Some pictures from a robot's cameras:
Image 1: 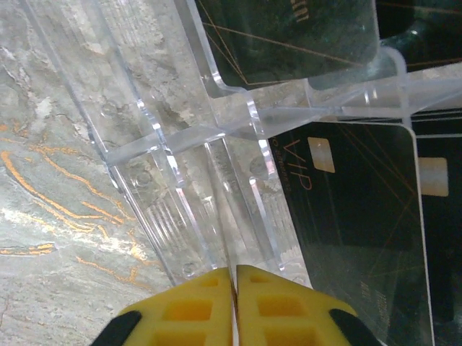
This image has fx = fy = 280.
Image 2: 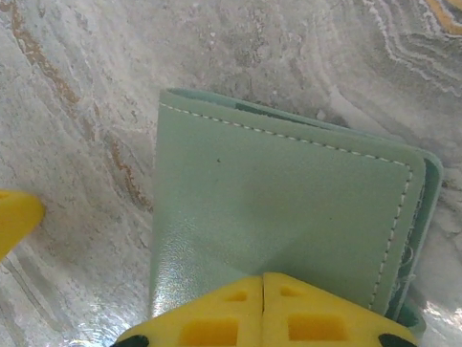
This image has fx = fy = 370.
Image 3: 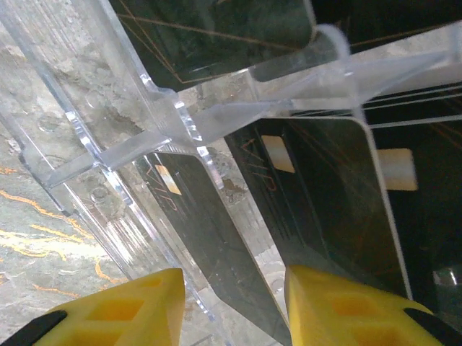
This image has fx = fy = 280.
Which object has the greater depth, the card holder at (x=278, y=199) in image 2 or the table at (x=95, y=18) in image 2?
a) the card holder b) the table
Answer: b)
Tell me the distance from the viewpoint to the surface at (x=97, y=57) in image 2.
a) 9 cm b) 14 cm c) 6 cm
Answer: b)
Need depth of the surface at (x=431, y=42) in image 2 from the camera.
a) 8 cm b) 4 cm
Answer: a)
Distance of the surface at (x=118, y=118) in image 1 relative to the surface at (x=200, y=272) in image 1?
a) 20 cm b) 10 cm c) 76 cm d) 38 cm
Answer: b)
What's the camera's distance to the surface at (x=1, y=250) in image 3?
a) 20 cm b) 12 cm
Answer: b)
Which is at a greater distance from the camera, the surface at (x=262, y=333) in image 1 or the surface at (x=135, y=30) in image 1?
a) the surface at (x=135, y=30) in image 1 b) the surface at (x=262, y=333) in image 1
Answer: a)
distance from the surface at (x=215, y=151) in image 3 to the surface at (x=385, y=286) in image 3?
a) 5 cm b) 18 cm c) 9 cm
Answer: c)
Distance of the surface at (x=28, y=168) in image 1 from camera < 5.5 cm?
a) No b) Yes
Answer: a)
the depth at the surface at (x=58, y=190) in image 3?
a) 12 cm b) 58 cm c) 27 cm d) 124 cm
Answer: a)
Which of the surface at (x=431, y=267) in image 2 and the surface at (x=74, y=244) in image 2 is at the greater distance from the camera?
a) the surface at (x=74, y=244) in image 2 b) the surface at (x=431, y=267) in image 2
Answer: a)
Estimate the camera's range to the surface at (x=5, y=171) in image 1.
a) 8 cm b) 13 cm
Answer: b)
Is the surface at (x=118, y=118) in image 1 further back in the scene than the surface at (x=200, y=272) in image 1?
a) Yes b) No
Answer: b)
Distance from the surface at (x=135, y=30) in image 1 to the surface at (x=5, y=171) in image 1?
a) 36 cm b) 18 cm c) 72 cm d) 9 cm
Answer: d)
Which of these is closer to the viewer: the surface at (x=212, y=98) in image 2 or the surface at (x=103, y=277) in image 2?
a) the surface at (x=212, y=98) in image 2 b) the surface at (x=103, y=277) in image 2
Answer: a)
